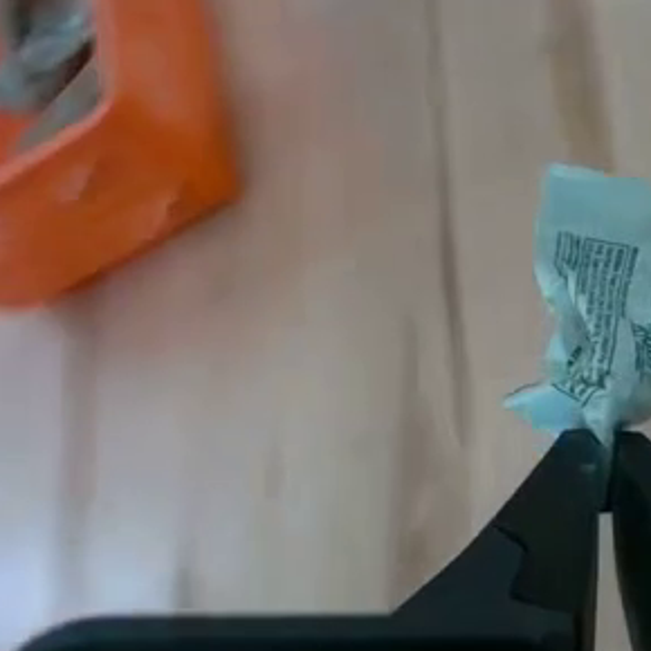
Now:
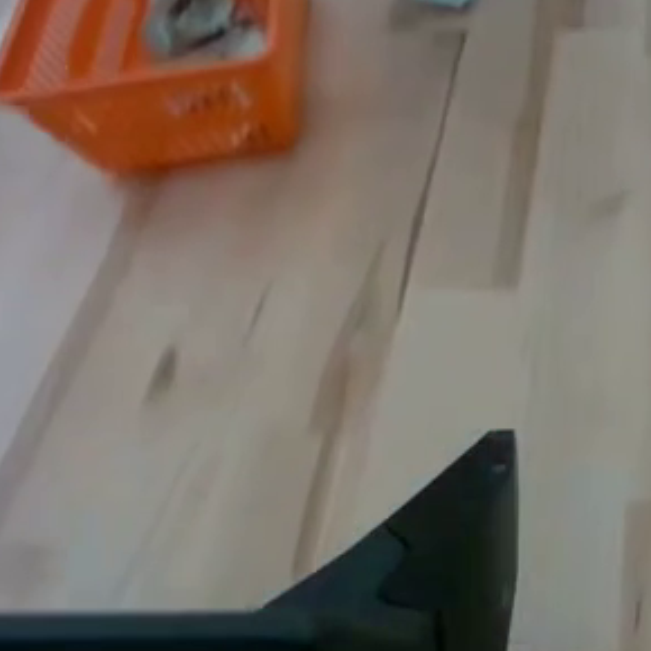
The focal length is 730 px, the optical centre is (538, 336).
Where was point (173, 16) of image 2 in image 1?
[18, 48]
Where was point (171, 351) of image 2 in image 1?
[182, 574]
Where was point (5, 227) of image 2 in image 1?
out of view
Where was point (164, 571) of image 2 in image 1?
out of view
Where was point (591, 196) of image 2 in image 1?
out of view
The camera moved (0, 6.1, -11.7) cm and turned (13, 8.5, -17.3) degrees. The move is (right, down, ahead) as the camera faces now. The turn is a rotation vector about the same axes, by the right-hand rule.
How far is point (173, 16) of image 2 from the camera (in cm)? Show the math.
Same point in image 1: (18, 48)
Lens distortion: too large to triangulate
Depth ≈ 34.5 cm
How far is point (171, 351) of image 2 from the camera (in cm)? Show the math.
Same point in image 1: (182, 574)
Lens distortion: small
Corrected for the turn = (182, 574) rotated by (-13, -8.5, 17.3) degrees = (-103, 644)
Parallax in y = 644 − 351 = 293 px
Pixels from centre = 644 − 336 = 308 px
Depth = (focal length × move down − pixels from centre × move ahead) ÷ parallax = (730 × 6.1 − 308 × (-11.7)) ÷ 293 = (4453 − (-3603.6)) ÷ 293 = 8056.6 ÷ 293 = 27.5 cm
